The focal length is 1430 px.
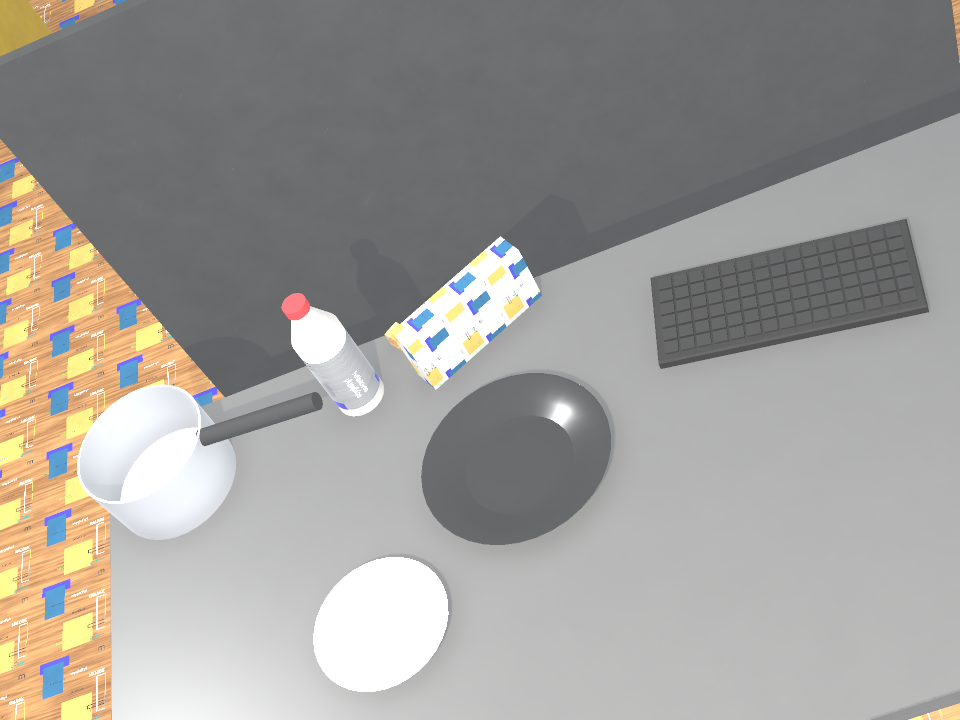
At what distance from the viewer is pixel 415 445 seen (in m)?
1.711

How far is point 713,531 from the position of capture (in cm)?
150.4

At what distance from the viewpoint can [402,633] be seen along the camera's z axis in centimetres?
156.0

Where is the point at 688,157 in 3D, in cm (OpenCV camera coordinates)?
(31.8, -30.9, 218.8)

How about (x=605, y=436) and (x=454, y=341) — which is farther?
(x=454, y=341)

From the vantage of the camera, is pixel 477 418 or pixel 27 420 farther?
pixel 27 420

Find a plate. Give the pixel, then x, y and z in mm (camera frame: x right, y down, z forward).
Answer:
[380, 624], at (-109, 291, 1577)

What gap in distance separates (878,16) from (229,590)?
47.51 inches

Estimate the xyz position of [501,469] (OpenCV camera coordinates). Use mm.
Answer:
(25, 125, 1641)

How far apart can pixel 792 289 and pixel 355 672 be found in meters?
0.648

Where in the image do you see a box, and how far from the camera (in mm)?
(467, 313), 1714 mm

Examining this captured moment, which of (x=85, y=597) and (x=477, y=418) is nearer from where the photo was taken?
(x=477, y=418)

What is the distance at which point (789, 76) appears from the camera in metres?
2.102

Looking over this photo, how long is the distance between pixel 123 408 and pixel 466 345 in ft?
1.458

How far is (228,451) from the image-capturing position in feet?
5.852

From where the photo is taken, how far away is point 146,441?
6.081ft

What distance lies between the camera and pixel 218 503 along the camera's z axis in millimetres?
1761

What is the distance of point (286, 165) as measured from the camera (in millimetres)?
2063

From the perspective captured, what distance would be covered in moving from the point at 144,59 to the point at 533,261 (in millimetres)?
711
